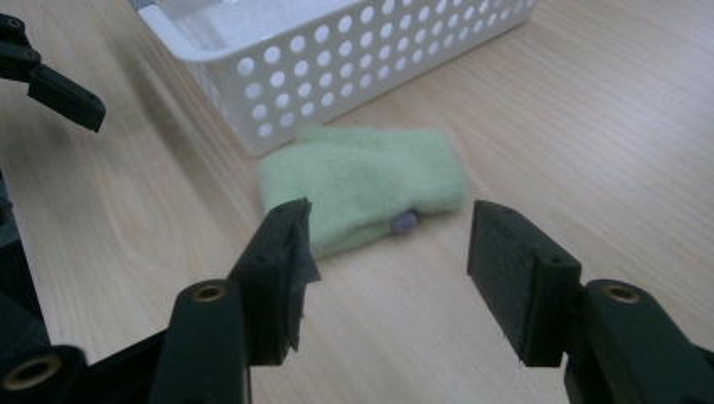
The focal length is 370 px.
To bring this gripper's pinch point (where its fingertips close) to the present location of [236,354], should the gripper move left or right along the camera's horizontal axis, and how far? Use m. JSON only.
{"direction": "left", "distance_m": 0.026}

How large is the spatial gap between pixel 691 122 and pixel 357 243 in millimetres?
242

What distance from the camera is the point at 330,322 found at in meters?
0.182

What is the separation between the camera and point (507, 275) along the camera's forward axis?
8.3cm

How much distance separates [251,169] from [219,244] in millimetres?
54

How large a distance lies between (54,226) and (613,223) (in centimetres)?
32.5

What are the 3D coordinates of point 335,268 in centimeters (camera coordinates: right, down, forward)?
(-1.0, 3.5, 19.6)

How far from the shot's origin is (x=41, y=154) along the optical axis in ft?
0.804

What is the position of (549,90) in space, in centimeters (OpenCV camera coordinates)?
(14.1, -8.2, 26.3)

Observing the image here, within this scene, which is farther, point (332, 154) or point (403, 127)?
point (403, 127)

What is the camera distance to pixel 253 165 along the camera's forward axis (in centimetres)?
23.5

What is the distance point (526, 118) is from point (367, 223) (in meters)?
0.141

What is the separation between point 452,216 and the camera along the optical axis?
8.29 inches

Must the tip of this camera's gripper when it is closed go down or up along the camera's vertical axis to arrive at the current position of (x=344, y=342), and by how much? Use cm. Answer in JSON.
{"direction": "down", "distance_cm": 5.9}

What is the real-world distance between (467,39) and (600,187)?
14.2cm

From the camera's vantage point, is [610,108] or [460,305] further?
[610,108]

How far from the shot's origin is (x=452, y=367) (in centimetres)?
16.9

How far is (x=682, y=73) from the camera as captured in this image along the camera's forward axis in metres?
0.269

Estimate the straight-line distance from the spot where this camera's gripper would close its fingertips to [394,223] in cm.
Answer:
8.6

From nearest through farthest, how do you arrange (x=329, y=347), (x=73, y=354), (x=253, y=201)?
(x=73, y=354) → (x=329, y=347) → (x=253, y=201)

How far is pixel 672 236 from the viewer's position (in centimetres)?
20.0

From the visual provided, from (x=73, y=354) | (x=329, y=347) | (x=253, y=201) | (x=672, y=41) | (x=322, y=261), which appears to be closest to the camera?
(x=73, y=354)

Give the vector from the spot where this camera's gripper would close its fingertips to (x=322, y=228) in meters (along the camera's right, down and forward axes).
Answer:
(-0.026, 0.005, 0.078)

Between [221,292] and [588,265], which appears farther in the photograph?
[588,265]

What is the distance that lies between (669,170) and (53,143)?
0.404 metres

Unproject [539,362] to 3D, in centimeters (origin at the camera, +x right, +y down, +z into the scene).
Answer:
(3.8, 3.3, 7.5)

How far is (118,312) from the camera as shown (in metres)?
0.187
